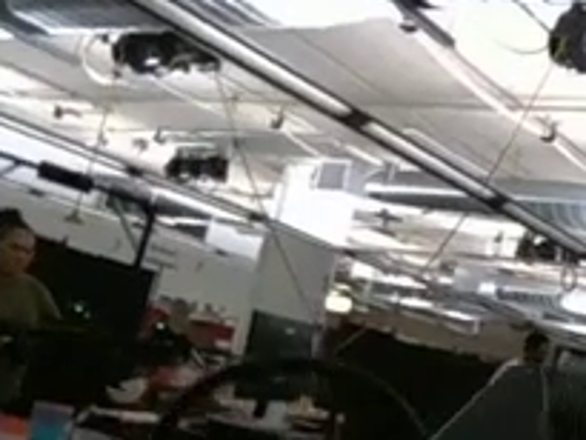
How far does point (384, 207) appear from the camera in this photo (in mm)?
5692

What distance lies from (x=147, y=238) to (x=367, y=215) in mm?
1267

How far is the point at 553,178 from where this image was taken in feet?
18.036

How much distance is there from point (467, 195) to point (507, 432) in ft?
17.986

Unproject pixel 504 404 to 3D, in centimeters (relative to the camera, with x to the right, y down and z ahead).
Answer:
(2.1, 1.8, 8.9)

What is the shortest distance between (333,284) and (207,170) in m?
1.014

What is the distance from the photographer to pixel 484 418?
0.281 ft

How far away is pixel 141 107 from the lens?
19.121ft

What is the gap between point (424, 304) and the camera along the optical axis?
18.578 ft

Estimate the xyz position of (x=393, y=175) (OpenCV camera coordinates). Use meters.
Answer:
(0.620, -0.271, 5.700)

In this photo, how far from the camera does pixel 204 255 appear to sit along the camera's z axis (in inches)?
223.03

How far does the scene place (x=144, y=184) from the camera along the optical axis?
227.03 inches

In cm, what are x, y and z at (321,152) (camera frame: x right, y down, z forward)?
(19.4, -40.6, 575.6)

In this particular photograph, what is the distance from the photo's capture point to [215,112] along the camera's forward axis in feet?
18.938

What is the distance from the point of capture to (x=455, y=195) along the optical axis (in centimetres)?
555.8
